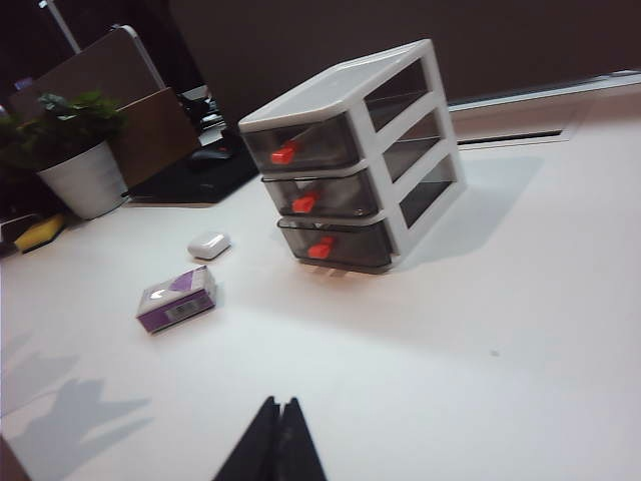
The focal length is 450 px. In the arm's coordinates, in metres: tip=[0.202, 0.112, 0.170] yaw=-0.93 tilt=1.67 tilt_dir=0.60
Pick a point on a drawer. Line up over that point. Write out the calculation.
Drawer: pixel (348, 246)
Where the gripper would land: below the image
Offset right in the image: about -0.014 m
Offset up in the image: about 0.304 m
Image right, in the arm's axes = (cos(yaw), sin(yaw)) = (cos(-0.93), sin(-0.93)) = (0.598, -0.802)
Image up, in the arm's axes = (-sin(yaw), cos(yaw)) = (0.802, 0.598)
Move = offset right * image right + offset up * image up = -0.014 * (0.598, -0.802) + 0.304 * (0.802, 0.598) = (0.235, 0.193) m
Goal = tip + move = (0.202, 0.112) + (0.235, 0.193) = (0.437, 0.305) m
Distance to move = sqrt(0.235^2 + 0.193^2) = 0.304 m
Lined up before moving (within 0.02 m)? 0.304 >= 0.02, so no
